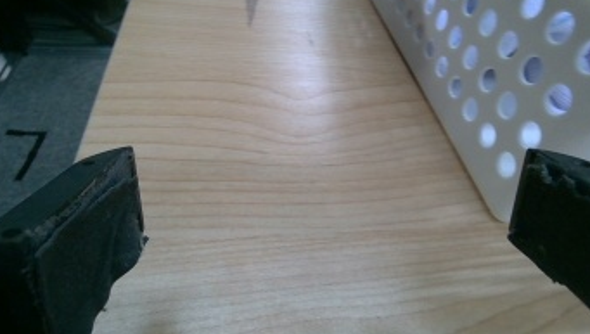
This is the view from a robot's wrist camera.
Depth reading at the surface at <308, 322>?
4.5 inches
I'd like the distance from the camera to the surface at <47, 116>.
38.7 inches
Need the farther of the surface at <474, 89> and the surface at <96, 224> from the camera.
the surface at <474, 89>
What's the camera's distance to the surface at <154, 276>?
4.6 inches
